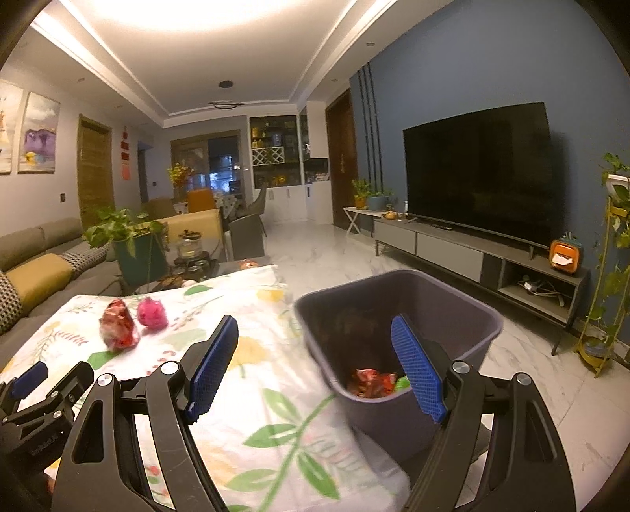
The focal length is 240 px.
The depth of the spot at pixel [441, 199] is 169.8 centimeters.
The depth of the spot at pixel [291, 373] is 26.3 centimeters.
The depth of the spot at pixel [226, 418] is 19.0 centimeters.
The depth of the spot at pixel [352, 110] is 300.5 centimeters.
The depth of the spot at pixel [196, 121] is 382.6 centimeters.
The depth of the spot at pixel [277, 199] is 478.2 centimeters.
